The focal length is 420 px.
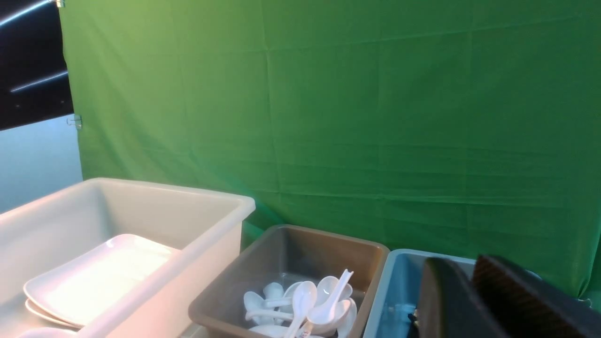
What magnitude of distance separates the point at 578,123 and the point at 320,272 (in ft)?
1.54

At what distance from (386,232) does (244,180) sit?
0.922ft

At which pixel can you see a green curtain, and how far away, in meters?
(375, 117), 0.667 meters

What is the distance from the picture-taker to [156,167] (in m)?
0.89

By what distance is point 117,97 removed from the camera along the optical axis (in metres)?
0.87

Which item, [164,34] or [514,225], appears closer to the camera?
[514,225]

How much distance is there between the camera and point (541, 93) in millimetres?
569

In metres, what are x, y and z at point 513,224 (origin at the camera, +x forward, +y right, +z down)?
(0.636, 0.304, 0.070)

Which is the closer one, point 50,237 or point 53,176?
point 50,237

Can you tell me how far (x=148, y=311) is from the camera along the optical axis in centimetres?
54.9

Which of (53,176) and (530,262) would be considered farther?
(53,176)

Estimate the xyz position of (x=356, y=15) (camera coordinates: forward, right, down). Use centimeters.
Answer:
(63.1, 7.0, -23.9)

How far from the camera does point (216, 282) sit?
0.62 m

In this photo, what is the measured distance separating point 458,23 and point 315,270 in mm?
473

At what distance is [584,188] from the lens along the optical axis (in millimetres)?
584

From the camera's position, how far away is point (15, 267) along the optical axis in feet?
2.46

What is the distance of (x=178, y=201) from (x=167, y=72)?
24.8 cm

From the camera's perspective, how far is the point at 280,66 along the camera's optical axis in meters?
0.70
